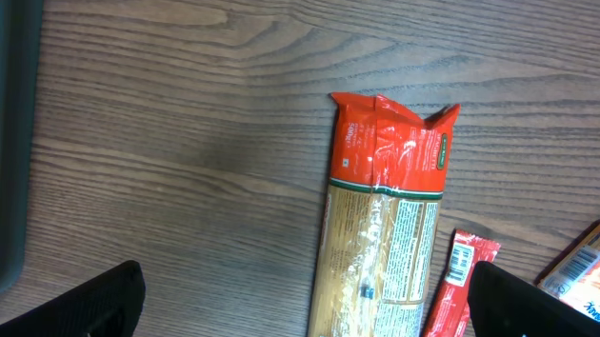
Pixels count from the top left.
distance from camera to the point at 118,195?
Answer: The camera is 25.5 cm from the point at 118,195.
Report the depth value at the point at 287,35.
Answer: I'd estimate 23.5 cm.
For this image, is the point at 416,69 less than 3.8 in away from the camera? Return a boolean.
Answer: false
